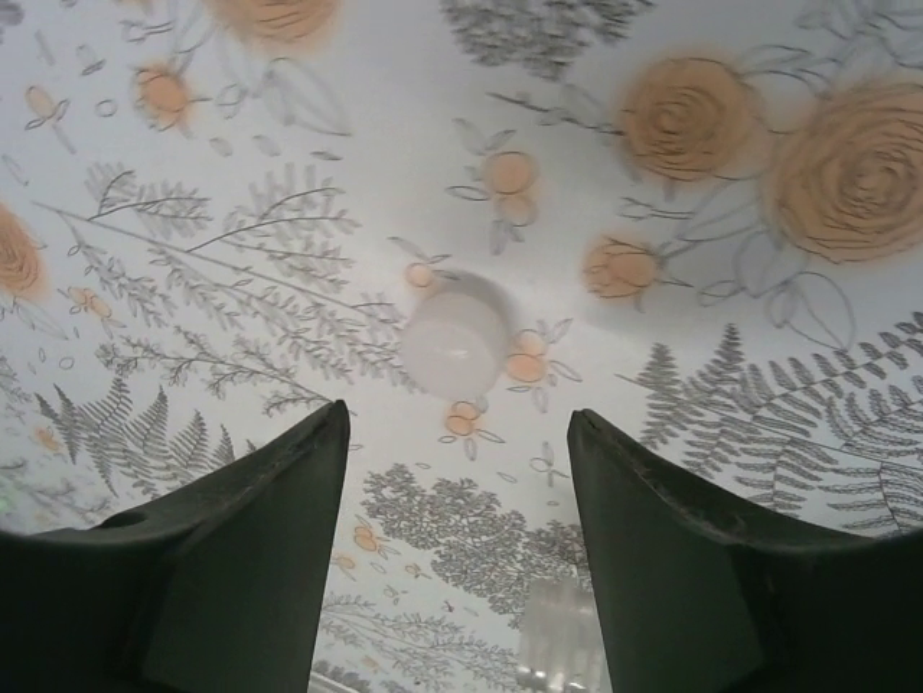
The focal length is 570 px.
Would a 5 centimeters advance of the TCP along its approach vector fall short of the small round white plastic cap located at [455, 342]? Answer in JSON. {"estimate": false}
